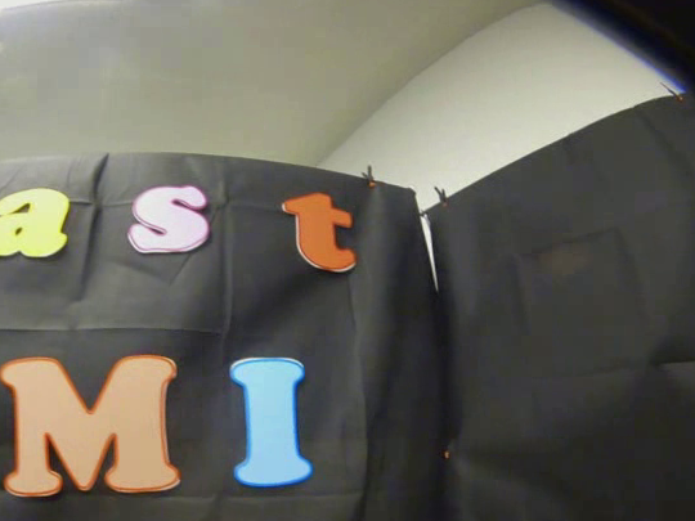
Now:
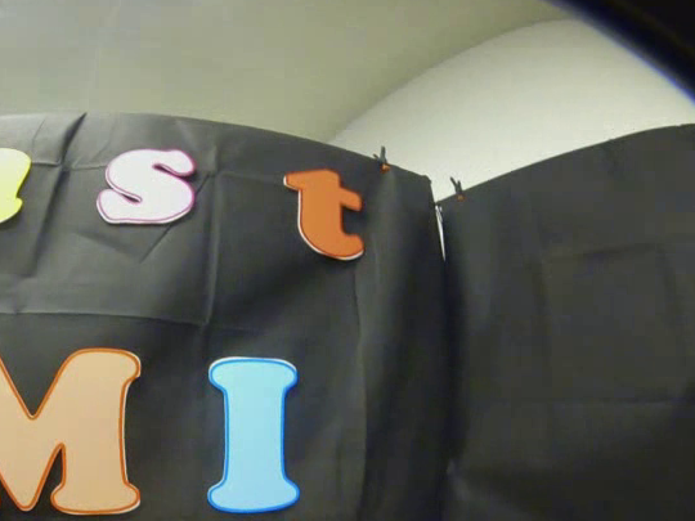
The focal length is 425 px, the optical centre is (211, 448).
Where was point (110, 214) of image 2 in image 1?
[141, 245]
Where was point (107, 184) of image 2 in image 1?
[135, 219]
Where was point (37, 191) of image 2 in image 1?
[78, 226]
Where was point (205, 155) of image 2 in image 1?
[214, 188]
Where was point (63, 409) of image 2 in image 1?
[114, 406]
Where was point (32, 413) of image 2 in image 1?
[90, 410]
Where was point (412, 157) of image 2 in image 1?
[400, 168]
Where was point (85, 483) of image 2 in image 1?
[134, 465]
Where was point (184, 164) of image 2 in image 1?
[198, 198]
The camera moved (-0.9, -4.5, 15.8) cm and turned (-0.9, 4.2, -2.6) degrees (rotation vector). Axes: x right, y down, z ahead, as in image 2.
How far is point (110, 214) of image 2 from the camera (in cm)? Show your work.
In image 1: (141, 245)
Lens distortion: too large to triangulate
Depth by eye ≈ 65.9 cm
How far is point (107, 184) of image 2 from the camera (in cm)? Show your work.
In image 1: (135, 219)
Lens distortion: too large to triangulate
Depth by eye ≈ 65.7 cm
